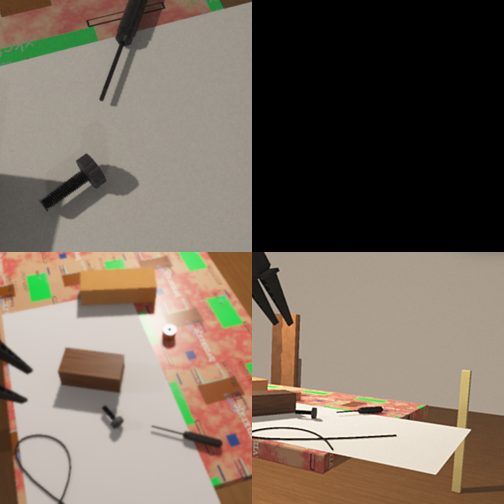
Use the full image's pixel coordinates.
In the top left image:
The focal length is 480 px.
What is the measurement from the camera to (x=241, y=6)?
0.411 m

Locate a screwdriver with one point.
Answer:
(128, 24)

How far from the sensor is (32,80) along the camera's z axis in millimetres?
384

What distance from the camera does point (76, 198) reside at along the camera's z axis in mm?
333

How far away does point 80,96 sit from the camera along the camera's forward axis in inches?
14.74

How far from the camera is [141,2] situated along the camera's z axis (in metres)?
0.401

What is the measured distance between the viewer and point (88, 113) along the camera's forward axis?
1.202ft

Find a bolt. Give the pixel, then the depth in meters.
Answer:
(76, 182), 0.322 meters

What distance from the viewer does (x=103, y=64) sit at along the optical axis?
0.388 meters

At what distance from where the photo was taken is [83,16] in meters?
0.415
